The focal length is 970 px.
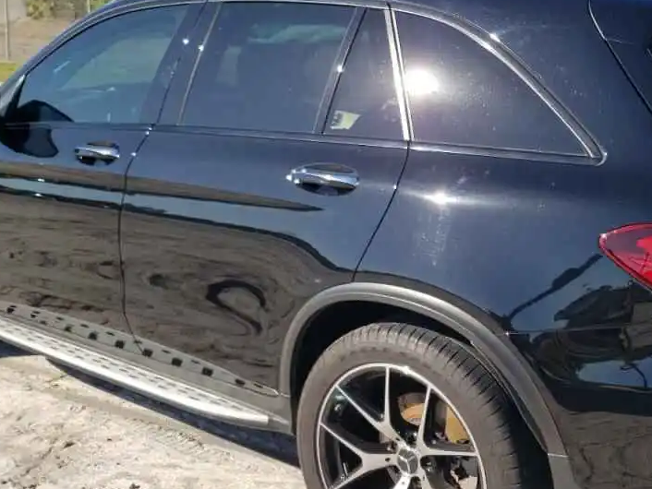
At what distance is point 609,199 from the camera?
2383 millimetres

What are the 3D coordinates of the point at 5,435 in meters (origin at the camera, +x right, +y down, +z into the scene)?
(-1.28, 0.77, 3.96)

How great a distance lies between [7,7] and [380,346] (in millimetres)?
22357

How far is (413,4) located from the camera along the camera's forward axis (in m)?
2.93

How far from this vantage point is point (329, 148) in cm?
298

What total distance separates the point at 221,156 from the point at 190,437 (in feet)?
4.20

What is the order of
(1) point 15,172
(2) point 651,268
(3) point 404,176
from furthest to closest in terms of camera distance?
(1) point 15,172 > (3) point 404,176 > (2) point 651,268

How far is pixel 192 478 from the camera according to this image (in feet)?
11.8

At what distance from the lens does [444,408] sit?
2740 millimetres

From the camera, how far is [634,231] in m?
2.33

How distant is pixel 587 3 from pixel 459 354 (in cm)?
104

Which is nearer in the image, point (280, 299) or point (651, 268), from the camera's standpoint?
point (651, 268)

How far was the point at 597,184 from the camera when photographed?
2.41 m

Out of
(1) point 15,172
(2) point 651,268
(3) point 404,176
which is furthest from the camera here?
(1) point 15,172

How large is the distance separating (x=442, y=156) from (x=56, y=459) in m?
2.00

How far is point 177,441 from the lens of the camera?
3.90 meters

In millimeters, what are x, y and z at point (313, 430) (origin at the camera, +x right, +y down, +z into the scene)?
(-37, 574, 2990)

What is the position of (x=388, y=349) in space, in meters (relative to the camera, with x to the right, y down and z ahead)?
(0.18, 0.30, 2.72)

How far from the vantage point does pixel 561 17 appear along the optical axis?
8.69 ft

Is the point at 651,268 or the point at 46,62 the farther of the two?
the point at 46,62

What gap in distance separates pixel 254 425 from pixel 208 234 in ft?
2.15

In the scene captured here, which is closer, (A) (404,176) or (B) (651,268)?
(B) (651,268)

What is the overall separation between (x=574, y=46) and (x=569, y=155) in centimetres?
32
